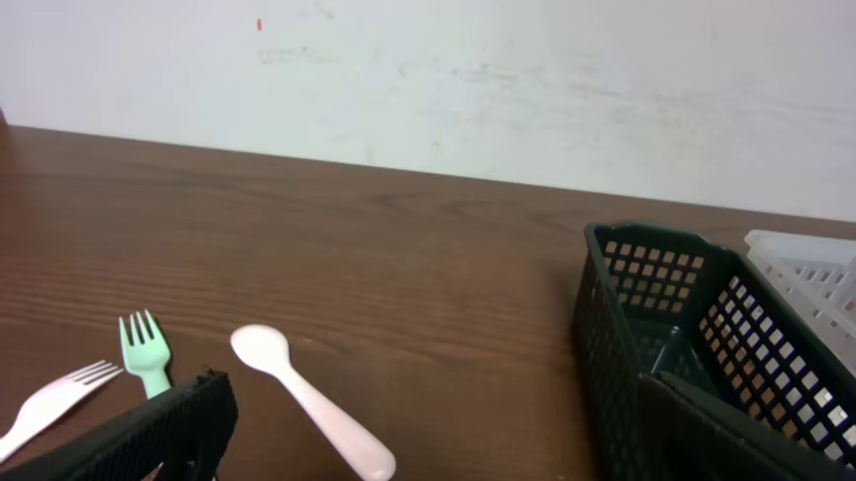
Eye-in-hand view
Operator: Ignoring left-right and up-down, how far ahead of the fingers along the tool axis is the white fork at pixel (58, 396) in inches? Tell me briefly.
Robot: Still 4.7 inches.
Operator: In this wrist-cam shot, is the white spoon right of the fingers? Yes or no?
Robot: No.
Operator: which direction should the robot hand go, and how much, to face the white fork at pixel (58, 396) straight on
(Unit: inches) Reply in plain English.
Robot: 8.8 inches to the left and 4.9 inches down, then it's aligned.
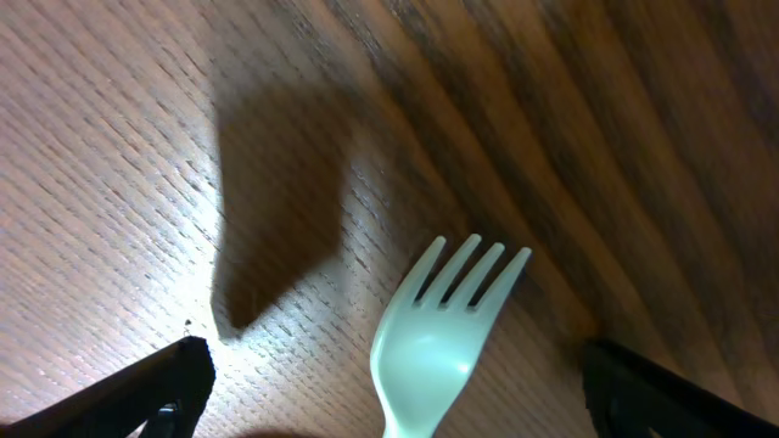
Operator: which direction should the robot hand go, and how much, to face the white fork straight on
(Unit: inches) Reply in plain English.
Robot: 0.4 inches to the right and 0.4 inches up, then it's aligned.
